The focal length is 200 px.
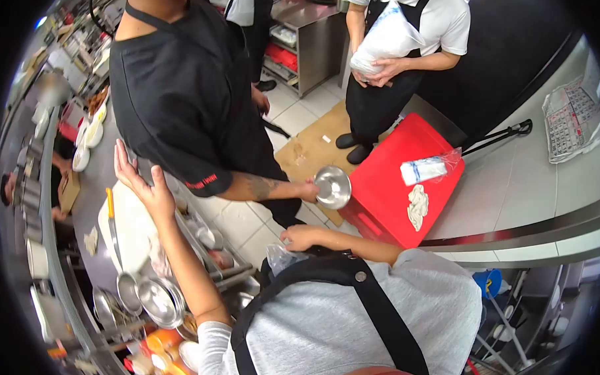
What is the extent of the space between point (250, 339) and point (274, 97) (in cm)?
183.7

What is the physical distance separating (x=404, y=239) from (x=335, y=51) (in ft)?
4.813

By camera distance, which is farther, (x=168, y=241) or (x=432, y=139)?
(x=432, y=139)

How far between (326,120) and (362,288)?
1.566 m

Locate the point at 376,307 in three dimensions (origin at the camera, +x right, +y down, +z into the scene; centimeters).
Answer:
(8.3, 13.3, 18.5)

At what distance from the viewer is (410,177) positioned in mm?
889

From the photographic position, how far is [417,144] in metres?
0.940

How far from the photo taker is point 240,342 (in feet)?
0.676

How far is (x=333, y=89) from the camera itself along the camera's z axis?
1.693 meters

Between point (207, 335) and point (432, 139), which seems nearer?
point (207, 335)

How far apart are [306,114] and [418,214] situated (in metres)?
1.225

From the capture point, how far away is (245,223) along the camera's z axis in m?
1.422

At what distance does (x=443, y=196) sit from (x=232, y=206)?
1.375 meters

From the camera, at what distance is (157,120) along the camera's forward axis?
0.632 feet

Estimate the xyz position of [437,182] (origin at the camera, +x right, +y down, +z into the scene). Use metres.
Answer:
(0.674, -0.020, 0.836)

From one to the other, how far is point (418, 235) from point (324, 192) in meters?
0.506

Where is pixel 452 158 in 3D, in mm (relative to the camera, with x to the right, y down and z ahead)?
(790, -147, 837)

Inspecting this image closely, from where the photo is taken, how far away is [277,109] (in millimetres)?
1672

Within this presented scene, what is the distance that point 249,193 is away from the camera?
0.470 m

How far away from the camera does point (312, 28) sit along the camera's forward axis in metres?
1.213
